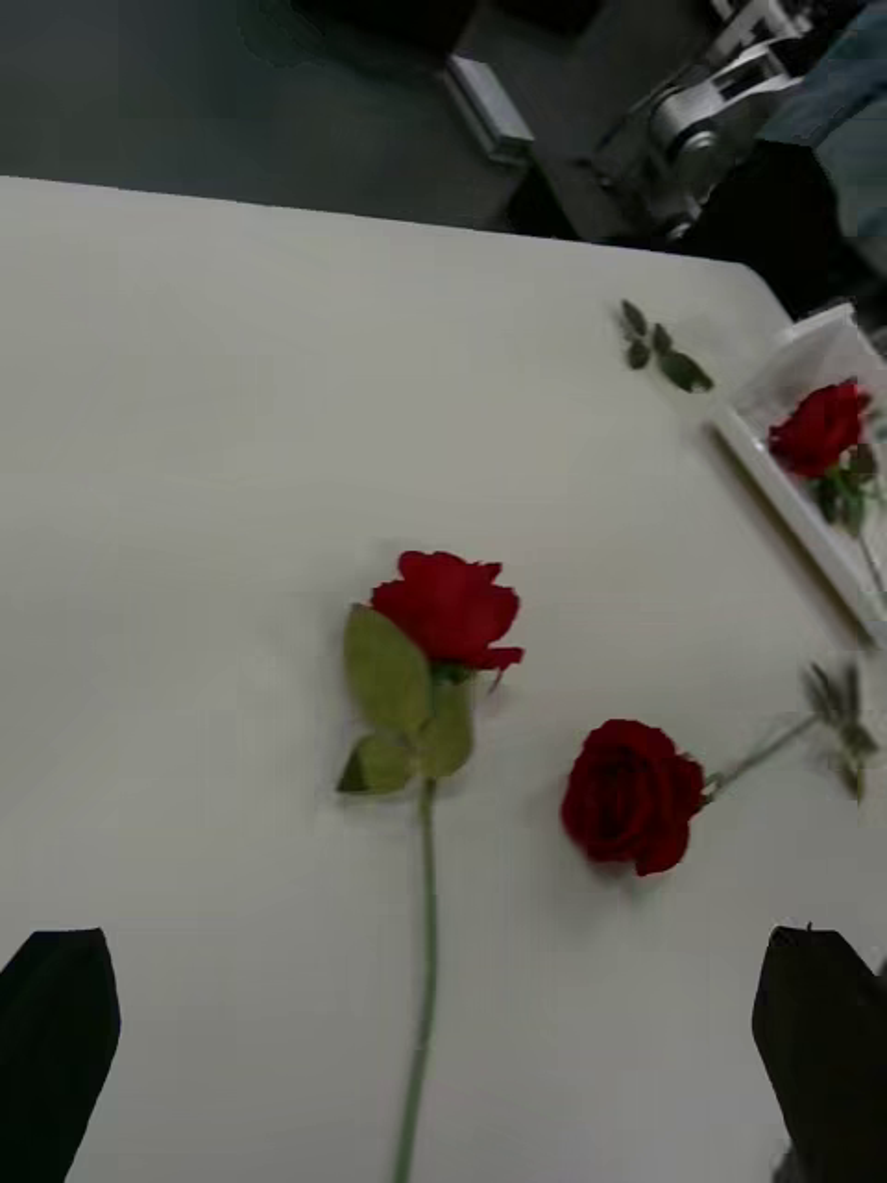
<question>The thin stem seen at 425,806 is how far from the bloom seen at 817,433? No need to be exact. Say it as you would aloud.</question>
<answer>sixty-three centimetres</answer>
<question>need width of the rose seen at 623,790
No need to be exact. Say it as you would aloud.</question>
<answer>seven centimetres</answer>
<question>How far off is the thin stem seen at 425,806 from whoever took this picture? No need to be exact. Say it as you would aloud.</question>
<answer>forty centimetres</answer>
